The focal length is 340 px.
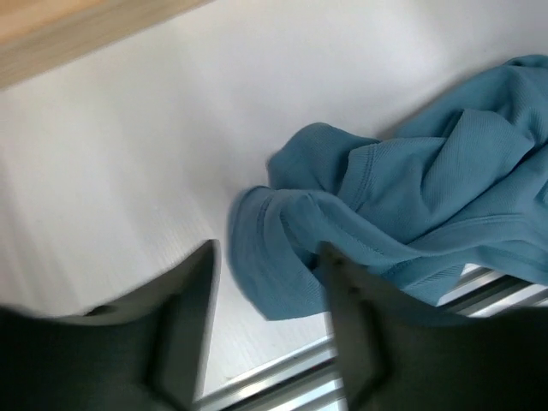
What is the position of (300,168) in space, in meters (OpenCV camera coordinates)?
(0.020, -0.033, 0.271)

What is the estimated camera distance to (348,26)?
0.281 m

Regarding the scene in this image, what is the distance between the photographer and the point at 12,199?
0.899 ft

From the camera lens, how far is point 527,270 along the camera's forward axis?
0.920ft

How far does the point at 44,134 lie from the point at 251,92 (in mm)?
174

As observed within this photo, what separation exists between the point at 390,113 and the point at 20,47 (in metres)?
0.285

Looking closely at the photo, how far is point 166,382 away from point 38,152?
0.272 m

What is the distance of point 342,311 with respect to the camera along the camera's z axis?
0.110 m

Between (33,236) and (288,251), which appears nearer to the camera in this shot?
(288,251)

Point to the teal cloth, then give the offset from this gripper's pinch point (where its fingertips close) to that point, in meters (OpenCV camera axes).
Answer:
[411, 197], offset (0.098, -0.027, 0.085)

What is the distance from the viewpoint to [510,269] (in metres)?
0.275

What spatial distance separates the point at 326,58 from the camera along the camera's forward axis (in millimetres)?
281

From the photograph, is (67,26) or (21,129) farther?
(21,129)

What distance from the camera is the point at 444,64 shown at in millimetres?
287

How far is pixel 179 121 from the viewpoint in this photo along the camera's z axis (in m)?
0.278

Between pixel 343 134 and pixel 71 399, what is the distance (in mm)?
248

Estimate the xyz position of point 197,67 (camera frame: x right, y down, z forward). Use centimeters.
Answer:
(-6.5, -11.8, 27.7)
